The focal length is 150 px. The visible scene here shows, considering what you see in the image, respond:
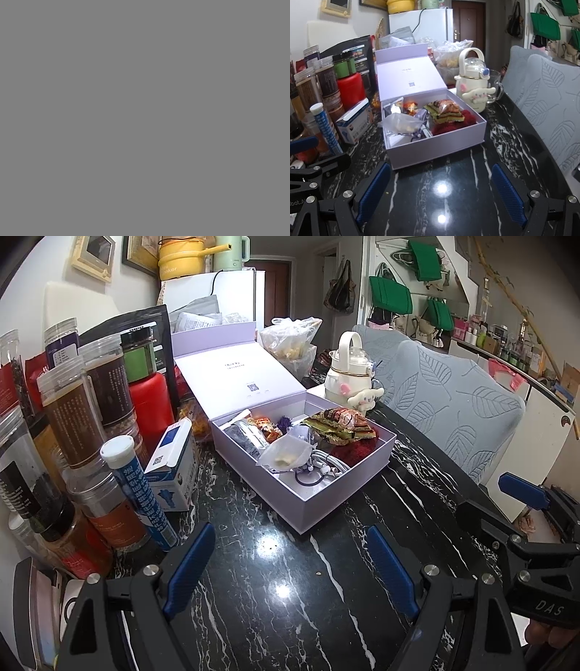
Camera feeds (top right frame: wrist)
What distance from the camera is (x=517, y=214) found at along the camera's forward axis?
0.060m

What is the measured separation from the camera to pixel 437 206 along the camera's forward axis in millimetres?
214

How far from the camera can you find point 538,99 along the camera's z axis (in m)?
0.461

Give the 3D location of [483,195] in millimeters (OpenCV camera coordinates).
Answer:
(85, 137, 221)

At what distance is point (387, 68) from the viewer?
52.6 centimetres

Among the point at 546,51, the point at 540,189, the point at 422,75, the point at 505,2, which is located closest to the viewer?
the point at 540,189

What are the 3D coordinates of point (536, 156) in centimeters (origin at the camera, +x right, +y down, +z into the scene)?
(24.2, 9.0, 28.0)

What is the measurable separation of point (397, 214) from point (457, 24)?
13.586 feet

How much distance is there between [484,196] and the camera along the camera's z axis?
0.221 m

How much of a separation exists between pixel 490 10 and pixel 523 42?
2.061 meters

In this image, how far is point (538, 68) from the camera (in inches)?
18.27

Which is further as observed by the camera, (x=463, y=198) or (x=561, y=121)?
(x=561, y=121)

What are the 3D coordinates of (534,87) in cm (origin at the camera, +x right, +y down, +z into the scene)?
(39.8, -12.7, 48.3)

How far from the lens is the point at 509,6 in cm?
195.2

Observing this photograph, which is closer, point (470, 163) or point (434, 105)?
point (470, 163)

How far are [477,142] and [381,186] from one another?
0.277m

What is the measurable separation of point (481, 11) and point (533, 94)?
12.585 ft

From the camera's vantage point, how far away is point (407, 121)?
1.085 feet

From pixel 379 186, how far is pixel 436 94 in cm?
41.2

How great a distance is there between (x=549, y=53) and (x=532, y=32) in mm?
367

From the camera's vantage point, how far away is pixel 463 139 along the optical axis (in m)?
0.311

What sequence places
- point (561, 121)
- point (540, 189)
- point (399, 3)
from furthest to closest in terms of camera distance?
point (399, 3) → point (561, 121) → point (540, 189)

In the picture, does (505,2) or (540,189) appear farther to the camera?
(505,2)
